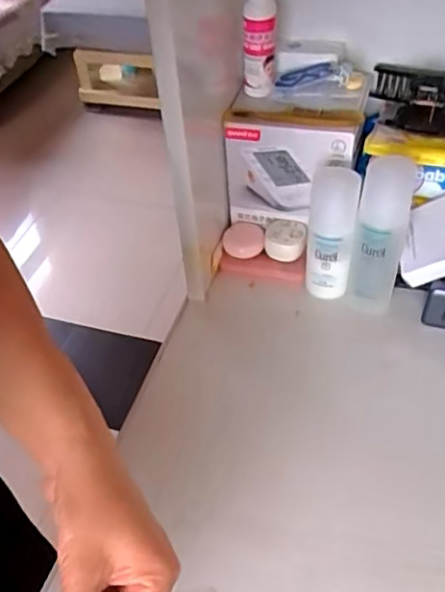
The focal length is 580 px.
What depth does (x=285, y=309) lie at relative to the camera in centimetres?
64.0

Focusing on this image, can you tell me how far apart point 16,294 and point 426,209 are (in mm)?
421

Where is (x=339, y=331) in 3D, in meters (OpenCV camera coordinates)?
(0.123, 0.038, 0.618)

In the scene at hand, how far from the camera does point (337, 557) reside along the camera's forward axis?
45.8cm

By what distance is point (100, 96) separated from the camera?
2398 millimetres

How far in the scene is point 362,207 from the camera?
0.559 metres

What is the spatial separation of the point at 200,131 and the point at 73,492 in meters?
0.426

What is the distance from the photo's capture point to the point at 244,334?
2.070 ft

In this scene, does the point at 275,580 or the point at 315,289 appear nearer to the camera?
the point at 275,580

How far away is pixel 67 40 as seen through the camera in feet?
7.727

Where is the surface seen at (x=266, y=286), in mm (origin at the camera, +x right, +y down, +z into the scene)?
(50, -10, 663)

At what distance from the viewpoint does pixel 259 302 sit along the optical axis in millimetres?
651

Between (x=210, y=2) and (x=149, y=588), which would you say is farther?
(x=210, y=2)

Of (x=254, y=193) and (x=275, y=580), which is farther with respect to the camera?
(x=254, y=193)

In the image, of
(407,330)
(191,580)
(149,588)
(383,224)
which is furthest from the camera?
(407,330)

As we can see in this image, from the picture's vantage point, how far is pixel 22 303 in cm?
36.5

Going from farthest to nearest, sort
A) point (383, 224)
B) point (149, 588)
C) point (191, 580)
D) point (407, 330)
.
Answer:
point (407, 330) > point (383, 224) > point (191, 580) > point (149, 588)

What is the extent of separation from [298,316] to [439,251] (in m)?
0.153

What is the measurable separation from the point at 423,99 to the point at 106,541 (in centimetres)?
51.8

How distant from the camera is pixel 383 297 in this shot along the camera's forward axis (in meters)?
0.610

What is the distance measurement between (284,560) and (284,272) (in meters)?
0.316

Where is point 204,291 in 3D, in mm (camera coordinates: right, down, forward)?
(-21, -5, 658)

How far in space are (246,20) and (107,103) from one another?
6.604 ft
